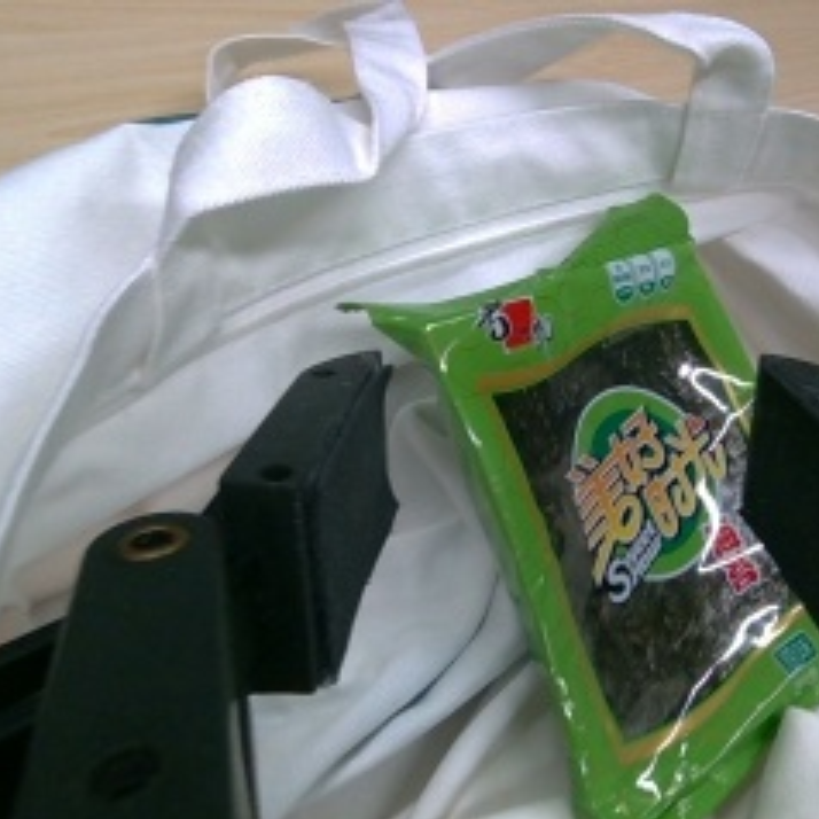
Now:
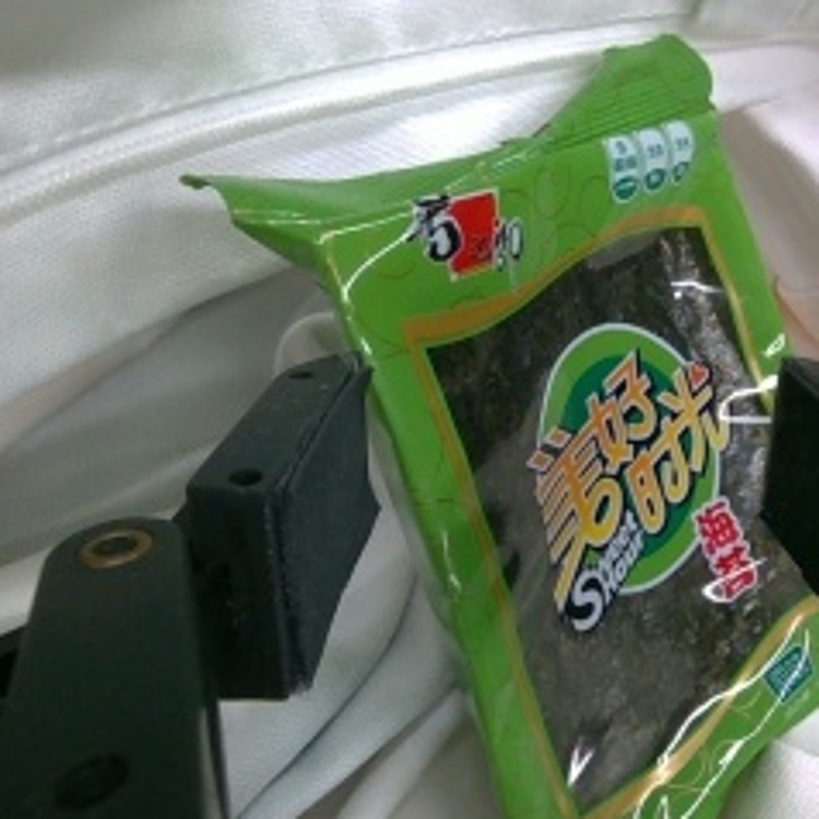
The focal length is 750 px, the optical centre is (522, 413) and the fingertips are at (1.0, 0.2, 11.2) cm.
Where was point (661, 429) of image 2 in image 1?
[669, 462]
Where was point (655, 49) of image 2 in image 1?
[644, 204]
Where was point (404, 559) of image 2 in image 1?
[487, 560]
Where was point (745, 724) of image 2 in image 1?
[761, 690]
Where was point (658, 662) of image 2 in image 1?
[681, 634]
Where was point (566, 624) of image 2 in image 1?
[603, 595]
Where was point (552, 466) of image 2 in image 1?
[585, 480]
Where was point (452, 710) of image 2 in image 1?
[529, 676]
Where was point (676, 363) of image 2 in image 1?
[677, 415]
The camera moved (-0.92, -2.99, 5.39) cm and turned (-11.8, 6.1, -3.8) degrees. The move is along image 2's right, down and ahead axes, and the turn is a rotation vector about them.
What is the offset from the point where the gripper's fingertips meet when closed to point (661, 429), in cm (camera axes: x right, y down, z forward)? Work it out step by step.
Same point in image 1: (669, 462)
Lens distortion: small
With the camera's turn undone = (669, 462) rotated by (11.8, -6.1, 3.8) degrees = (590, 314)
Disparity in y = 314 - 429 = -115 px
Pixels from centre = 314 - 413 = -99 px
Depth = (focal length * move down - pixels from centre * move ahead) / disparity = (750 * (-2.99) - (-99) * 5.39) / (-115) = (-2242.5 - (-533.61)) / (-115) = -1708.89 / (-115) = 14.9 cm
Right of the camera = (x - centre x) * depth / focal length = (661 - 522) * 14.9 / 750 = 2.8 cm
Down from the camera = (y - centre y) * depth / focal length = (429 - 413) * 14.9 / 750 = 0.3 cm
Offset = (right, down, depth) - fingertips = (2.8, 0.3, 14.9) - (1.0, 0.2, 11.2) = (1.8, 0.1, 3.7) cm
Between the fingers? no
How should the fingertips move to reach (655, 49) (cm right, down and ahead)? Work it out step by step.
Same point in image 1: (644, 204)
Lens distortion: small
With the camera's turn undone = (644, 204) rotated by (11.8, -6.1, 3.8) degrees = (589, 36)
Disparity in x = 589 - 655 = -66 px
Pixels from centre = 589 - 522 = 67 px
Depth = (focal length * move right - pixels from centre * move ahead) / disparity = (750 * (-0.92) - 67 * 5.39) / (-66) = (-690 - 361.13) / (-66) = -1051.13 / (-66) = 15.9 cm
Right of the camera = (x - centre x) * depth / focal length = (655 - 522) * 15.9 / 750 = 2.8 cm
Down from the camera = (y - centre y) * depth / focal length = (49 - 413) * 15.9 / 750 = -7.7 cm
Offset = (right, down, depth) - fingertips = (2.8, -7.7, 15.9) - (1.0, 0.2, 11.2) = (1.8, -7.9, 4.7) cm
Between the fingers? no
